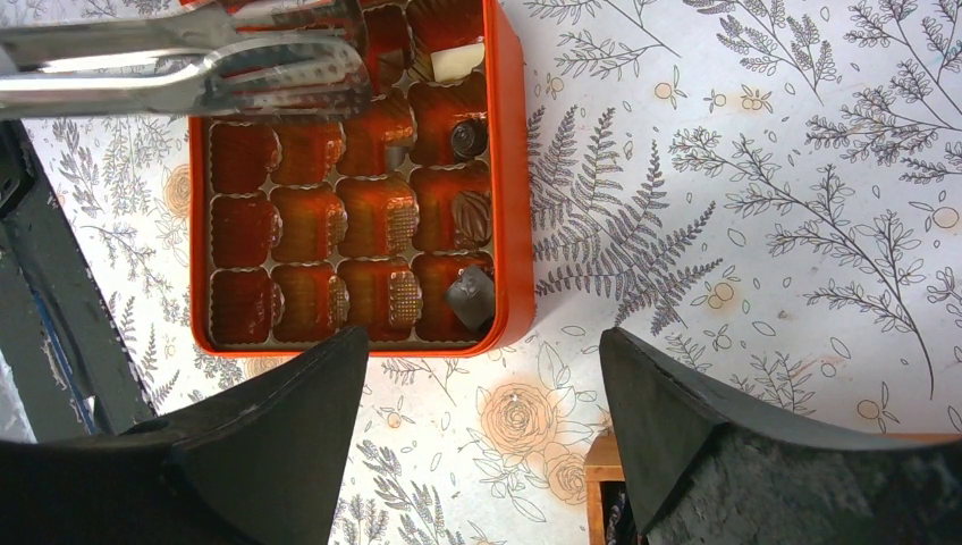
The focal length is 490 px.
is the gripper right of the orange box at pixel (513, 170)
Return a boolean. False
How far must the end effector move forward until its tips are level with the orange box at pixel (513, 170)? 11.3 centimeters
